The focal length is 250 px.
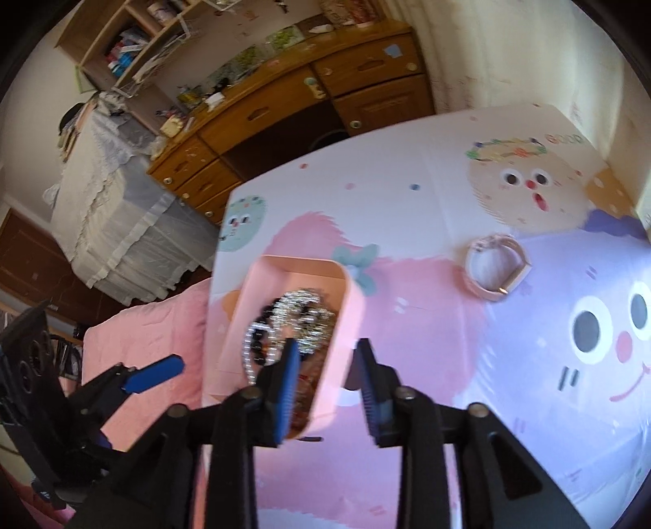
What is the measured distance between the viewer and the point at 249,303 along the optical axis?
28.0cm

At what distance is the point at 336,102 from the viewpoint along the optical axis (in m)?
0.687

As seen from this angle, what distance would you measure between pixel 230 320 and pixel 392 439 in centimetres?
30.9

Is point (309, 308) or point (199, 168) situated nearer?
point (309, 308)

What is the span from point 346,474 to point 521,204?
343 mm

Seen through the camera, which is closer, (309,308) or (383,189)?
(309,308)

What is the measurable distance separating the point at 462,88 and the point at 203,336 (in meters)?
0.898

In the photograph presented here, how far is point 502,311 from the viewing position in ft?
0.615

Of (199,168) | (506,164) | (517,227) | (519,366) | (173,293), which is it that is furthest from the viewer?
(173,293)

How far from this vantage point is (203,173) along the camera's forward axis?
913mm

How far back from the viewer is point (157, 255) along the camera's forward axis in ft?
4.108

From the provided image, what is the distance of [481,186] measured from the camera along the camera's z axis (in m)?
0.238

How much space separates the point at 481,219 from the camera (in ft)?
0.743

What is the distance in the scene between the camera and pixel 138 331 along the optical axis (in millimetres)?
709

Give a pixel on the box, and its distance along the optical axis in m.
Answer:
(354,313), 0.230 m

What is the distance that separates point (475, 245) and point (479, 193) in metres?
0.083

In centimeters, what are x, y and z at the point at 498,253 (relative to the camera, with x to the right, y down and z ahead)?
(17.3, -2.7, 20.7)

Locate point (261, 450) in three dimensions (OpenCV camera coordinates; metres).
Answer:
(-0.077, 0.202, 0.238)
